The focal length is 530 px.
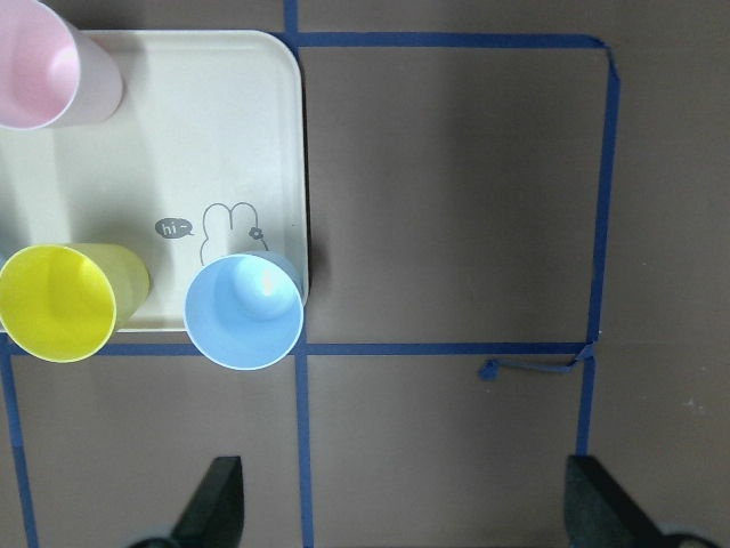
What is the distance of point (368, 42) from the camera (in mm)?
371

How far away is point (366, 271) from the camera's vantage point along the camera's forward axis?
407 mm

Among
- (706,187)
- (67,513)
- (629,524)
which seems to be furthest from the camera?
(67,513)

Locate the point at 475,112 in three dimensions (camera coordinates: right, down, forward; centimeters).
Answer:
(7.7, -11.7, 38.5)

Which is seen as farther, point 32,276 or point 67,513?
point 67,513

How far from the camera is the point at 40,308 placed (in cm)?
36.0

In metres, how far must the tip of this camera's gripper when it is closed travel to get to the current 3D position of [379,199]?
0.26

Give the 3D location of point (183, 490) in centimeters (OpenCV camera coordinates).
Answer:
(-15.6, 18.1, 43.9)

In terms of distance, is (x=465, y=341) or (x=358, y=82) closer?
(x=358, y=82)

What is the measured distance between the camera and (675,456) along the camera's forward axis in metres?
0.45

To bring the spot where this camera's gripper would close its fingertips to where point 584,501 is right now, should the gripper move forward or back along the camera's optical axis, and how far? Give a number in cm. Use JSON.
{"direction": "back", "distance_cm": 2.8}

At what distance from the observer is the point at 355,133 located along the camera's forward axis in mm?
384

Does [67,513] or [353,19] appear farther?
[67,513]

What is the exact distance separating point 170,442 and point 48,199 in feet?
0.69

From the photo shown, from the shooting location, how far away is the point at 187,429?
1.404 ft

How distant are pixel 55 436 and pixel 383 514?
0.28 meters

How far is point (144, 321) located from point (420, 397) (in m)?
0.23

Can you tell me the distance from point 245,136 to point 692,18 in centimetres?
33.3

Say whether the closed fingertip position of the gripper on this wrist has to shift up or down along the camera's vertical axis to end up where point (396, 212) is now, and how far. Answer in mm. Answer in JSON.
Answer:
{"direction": "up", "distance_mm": 104}

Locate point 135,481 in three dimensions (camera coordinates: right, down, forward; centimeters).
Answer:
(-19.4, 17.2, 43.6)

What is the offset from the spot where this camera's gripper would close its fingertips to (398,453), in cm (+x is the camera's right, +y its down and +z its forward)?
(1.2, 9.2, 28.1)

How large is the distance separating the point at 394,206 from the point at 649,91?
0.674ft

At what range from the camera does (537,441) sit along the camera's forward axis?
0.45 meters

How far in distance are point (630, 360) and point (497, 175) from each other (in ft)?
0.62

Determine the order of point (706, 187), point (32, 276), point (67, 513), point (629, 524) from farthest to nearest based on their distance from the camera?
1. point (67, 513)
2. point (706, 187)
3. point (32, 276)
4. point (629, 524)

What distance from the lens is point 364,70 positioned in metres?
0.38

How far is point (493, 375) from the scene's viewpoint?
0.43 m
